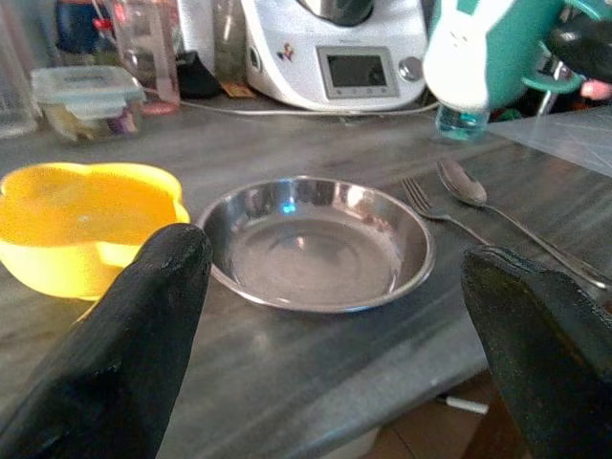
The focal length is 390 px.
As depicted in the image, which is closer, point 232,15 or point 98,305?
point 98,305

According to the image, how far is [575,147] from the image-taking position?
556 mm

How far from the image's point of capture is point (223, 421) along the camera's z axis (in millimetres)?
181

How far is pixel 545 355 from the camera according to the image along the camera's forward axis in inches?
2.69

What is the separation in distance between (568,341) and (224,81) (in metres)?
0.712

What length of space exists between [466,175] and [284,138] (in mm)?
229

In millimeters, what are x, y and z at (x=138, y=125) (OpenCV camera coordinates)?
(-209, -128, 481)

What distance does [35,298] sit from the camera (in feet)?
0.786

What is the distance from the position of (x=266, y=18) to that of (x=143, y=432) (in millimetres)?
591

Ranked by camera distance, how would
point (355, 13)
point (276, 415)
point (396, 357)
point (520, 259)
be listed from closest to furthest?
point (520, 259) → point (276, 415) → point (396, 357) → point (355, 13)

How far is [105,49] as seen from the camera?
0.551m

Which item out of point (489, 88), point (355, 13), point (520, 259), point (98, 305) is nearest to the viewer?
point (98, 305)

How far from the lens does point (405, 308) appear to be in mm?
250

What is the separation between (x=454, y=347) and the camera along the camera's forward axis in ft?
0.743

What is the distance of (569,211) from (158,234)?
40.9 centimetres

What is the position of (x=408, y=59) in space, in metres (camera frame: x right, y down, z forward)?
(0.163, -0.269, 0.613)

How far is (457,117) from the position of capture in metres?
0.535

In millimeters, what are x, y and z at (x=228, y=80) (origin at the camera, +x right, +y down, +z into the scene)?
(-141, -266, 694)

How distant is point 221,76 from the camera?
692 mm

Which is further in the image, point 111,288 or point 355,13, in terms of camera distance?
point 355,13

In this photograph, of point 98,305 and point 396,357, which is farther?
point 396,357

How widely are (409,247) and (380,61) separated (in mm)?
421

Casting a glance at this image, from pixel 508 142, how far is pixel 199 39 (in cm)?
51.1
